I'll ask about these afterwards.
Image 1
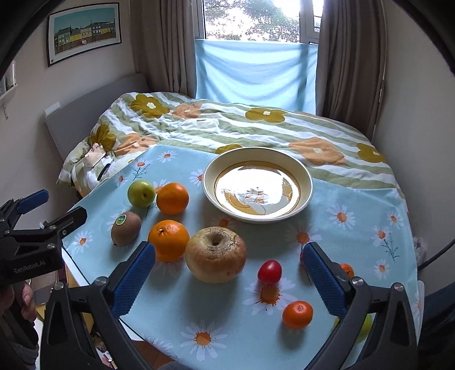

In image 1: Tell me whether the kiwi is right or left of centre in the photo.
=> Left.
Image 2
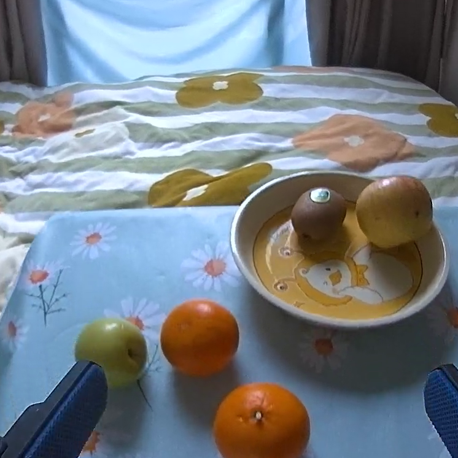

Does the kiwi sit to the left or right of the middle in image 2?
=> Right.
